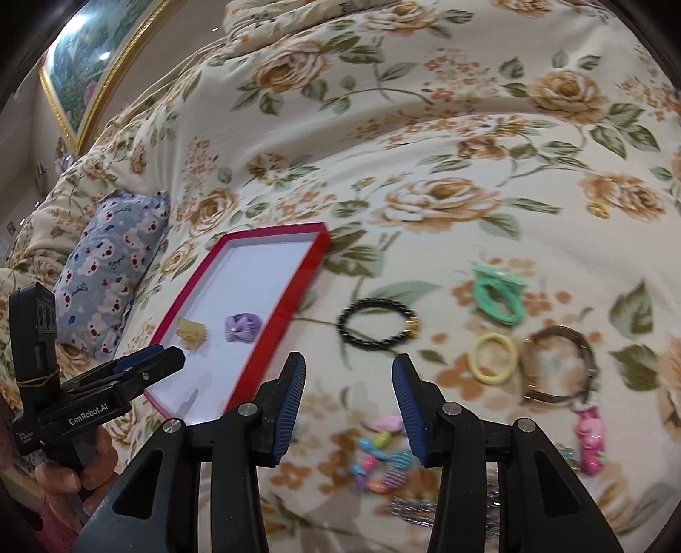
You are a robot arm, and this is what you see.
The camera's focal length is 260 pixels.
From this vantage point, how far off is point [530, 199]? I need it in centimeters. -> 23.2 cm
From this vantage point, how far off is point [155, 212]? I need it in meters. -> 0.638 m
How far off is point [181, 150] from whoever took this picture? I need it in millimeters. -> 534 mm
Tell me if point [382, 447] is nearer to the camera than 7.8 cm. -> no
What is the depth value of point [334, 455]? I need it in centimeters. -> 15.5 cm
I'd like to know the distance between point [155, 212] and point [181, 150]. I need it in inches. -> 9.0 in
